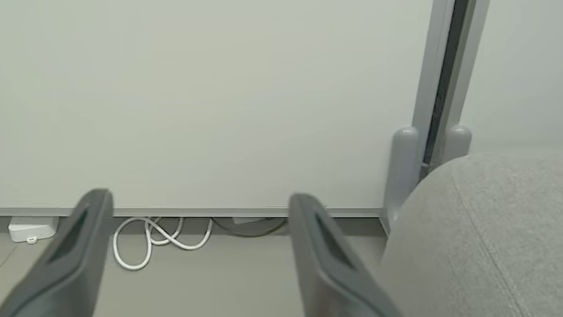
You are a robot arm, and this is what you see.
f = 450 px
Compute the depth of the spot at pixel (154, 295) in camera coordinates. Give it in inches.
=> 29.3 inches
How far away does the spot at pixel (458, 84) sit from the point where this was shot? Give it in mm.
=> 738 millimetres
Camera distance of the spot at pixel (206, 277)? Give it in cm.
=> 79.3 centimetres
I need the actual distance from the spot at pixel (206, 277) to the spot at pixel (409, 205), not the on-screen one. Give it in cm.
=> 42.5 centimetres
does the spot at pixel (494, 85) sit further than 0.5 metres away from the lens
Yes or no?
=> yes
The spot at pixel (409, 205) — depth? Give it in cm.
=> 51.1 centimetres
